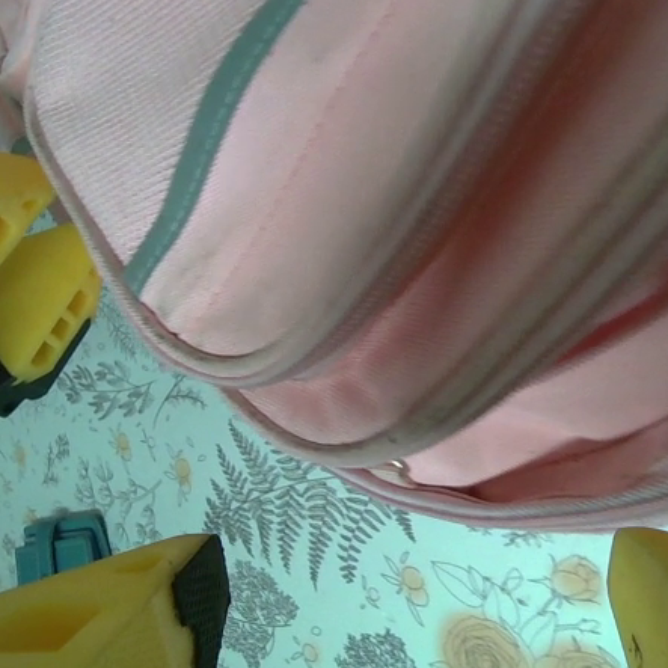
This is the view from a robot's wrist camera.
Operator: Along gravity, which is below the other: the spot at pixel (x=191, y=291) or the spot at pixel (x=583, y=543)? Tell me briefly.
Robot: The one that's lower is the spot at pixel (x=583, y=543).
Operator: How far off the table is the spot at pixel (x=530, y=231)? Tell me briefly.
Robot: Measured up from the table, the spot at pixel (x=530, y=231) is at 11.0 cm.
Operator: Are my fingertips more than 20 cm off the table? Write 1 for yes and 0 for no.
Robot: 0
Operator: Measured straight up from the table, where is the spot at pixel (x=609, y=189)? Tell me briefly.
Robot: The spot at pixel (x=609, y=189) is 10.9 cm above the table.
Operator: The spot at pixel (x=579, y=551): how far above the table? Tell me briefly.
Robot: Measured up from the table, the spot at pixel (x=579, y=551) is at 0.0 cm.
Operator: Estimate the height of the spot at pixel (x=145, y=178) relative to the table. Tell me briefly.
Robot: The spot at pixel (x=145, y=178) is 11.4 cm above the table.
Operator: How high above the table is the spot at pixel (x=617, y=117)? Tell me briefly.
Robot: Relative to the table, the height of the spot at pixel (x=617, y=117) is 10.9 cm.
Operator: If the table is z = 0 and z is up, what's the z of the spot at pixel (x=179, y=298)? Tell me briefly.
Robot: The spot at pixel (x=179, y=298) is 11.9 cm above the table.
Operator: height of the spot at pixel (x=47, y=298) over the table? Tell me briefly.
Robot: The spot at pixel (x=47, y=298) is 9.2 cm above the table.
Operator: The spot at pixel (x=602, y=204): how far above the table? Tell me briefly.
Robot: Measured up from the table, the spot at pixel (x=602, y=204) is at 10.9 cm.
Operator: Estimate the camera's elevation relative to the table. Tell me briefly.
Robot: The camera is 20.5 cm above the table.
